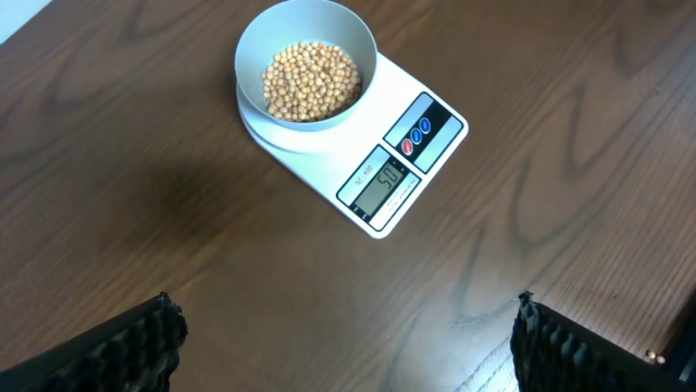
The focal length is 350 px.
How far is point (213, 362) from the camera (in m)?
0.321
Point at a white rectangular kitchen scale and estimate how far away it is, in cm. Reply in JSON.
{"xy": [368, 161], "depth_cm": 34.1}
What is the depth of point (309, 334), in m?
0.327
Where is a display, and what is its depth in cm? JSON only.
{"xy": [385, 181], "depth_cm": 34.2}
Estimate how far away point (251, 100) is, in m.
0.298
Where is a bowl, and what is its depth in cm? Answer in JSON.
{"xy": [308, 21], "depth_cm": 32.6}
